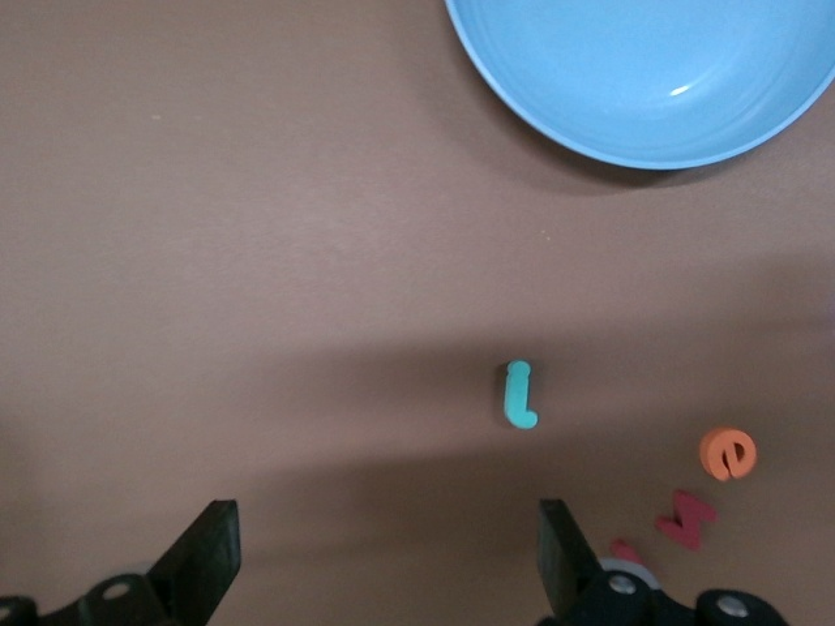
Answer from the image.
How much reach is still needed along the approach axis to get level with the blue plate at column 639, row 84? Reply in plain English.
Looking down the gripper's axis, the fingertips are behind the blue plate at column 639, row 84 by 9.6 cm.
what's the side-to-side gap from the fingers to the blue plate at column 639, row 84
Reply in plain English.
The side-to-side move that centers the gripper on the blue plate at column 639, row 84 is 11.7 cm to the right.
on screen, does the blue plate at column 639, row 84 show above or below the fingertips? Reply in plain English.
In the photo, the blue plate at column 639, row 84 is above the fingertips.
